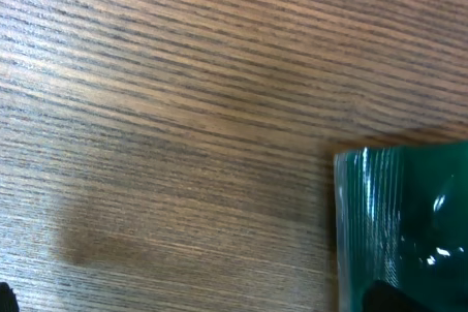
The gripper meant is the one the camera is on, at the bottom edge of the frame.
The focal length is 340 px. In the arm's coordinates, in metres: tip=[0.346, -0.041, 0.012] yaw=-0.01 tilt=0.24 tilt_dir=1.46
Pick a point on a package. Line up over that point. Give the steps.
Package: pixel (429, 198)
Going straight down, the gripper lands at: (187, 262)
Gap right in the picture ~ 0.078 m
Gap up in the picture ~ 0.026 m
Picture right, in the arm's axes = (cos(yaw), sin(yaw)) = (cos(-0.01), sin(-0.01)) = (1.000, -0.010)
Picture up, in the arm's axes = (-sin(yaw), cos(yaw)) = (0.010, 1.000)
Move = gap right * picture right + gap up * picture up = 0.078 * (1.000, -0.010) + 0.026 * (0.010, 1.000) = (0.078, 0.025) m
Target = tip + move = (0.346, -0.041) + (0.078, 0.025) = (0.424, -0.016) m
Distance to move = sqrt(0.078**2 + 0.025**2) = 0.082 m
Lined up already (within 0.02 m)? 0.082 >= 0.02, so no
